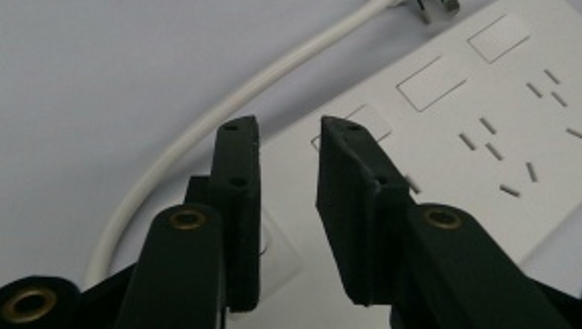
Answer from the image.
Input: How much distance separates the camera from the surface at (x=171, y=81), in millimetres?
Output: 182 millimetres.
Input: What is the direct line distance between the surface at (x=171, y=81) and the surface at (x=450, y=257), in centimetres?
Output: 14.5 centimetres.
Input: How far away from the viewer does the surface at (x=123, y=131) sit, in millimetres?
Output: 169 millimetres.
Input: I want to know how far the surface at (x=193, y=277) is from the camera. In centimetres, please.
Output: 6.1 centimetres.
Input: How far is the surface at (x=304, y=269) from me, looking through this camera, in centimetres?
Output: 14.0 centimetres.
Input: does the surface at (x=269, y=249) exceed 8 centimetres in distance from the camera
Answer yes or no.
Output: Yes.
